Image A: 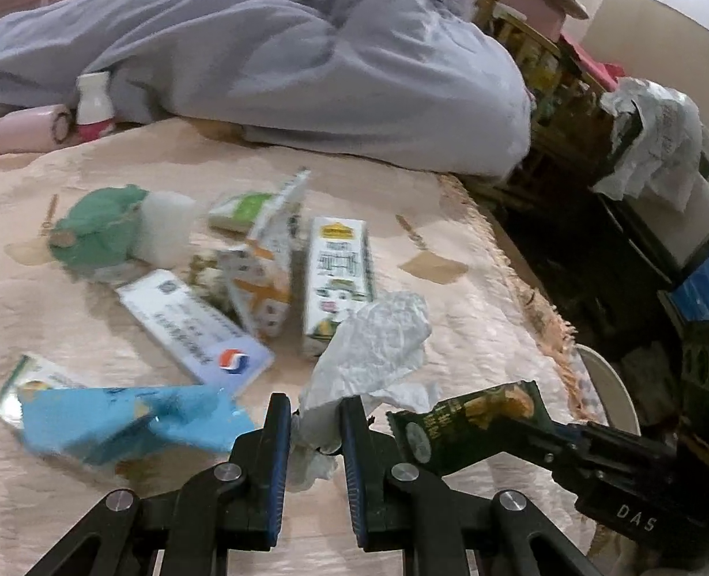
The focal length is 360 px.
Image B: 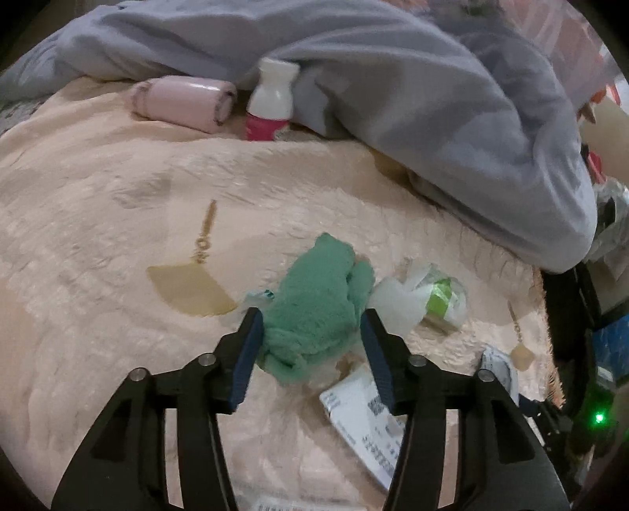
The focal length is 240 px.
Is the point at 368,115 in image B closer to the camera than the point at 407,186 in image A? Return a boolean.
True
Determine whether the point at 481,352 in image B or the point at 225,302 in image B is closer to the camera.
The point at 225,302 in image B
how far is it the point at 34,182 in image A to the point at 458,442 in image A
Around 455 millimeters
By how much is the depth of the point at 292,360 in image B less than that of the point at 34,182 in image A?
144 millimeters
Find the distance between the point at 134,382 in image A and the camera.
Around 192 millimeters
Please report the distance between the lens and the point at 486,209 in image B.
Around 217 millimeters
